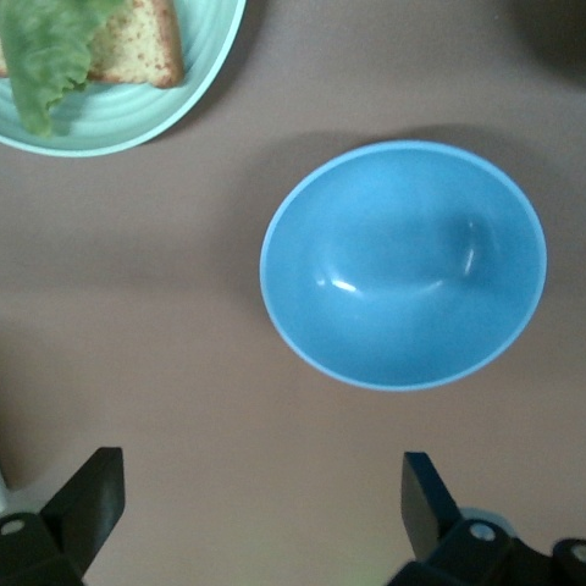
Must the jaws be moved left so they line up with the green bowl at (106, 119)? Yes
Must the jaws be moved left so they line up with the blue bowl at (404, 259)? No
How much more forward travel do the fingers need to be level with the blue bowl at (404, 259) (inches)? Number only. 4.6
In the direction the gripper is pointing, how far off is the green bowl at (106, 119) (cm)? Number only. 9.5
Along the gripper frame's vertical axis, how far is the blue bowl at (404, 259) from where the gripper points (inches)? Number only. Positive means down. -2.9
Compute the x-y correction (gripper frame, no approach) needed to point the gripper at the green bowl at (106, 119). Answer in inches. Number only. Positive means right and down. -3.4, -5.8
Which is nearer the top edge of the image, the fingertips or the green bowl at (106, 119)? The green bowl at (106, 119)
